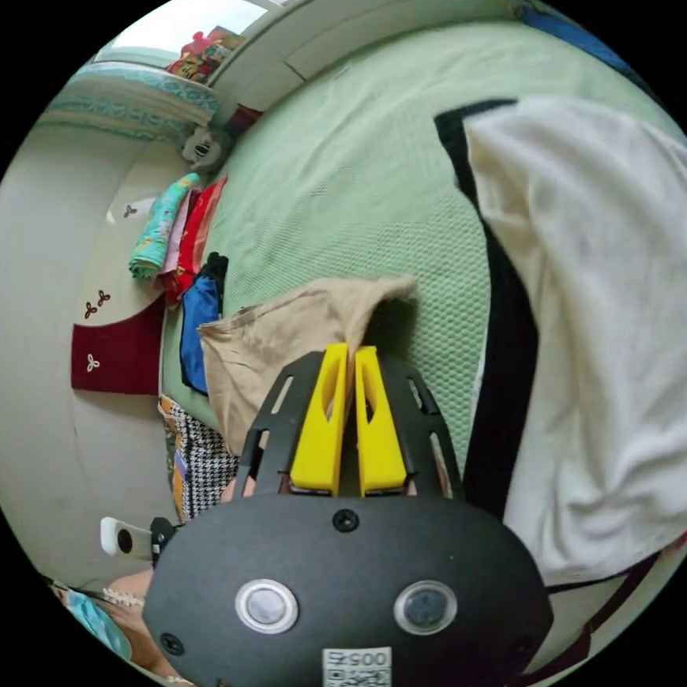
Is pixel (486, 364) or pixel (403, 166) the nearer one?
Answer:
Pixel (486, 364).
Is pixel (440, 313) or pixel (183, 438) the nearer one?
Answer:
Pixel (440, 313).
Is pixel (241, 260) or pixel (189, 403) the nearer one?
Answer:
Pixel (241, 260).
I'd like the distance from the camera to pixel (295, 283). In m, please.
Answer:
0.341 m.
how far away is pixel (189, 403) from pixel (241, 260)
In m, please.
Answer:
0.564 m.
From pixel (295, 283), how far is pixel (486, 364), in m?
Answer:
0.297 m.
